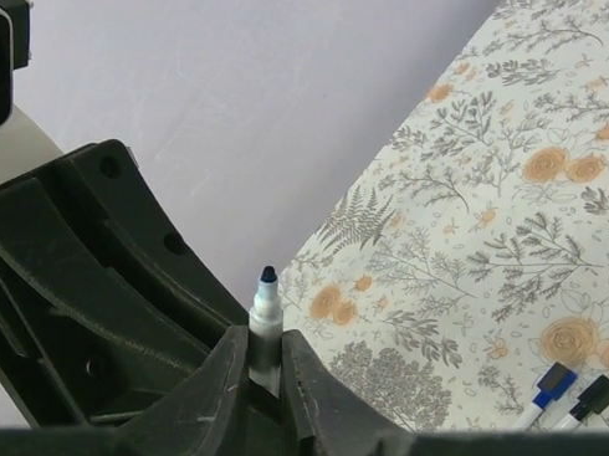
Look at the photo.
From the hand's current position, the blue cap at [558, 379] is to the right.
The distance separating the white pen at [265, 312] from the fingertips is 1.6 cm.
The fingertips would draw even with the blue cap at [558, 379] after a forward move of 9.8 cm.
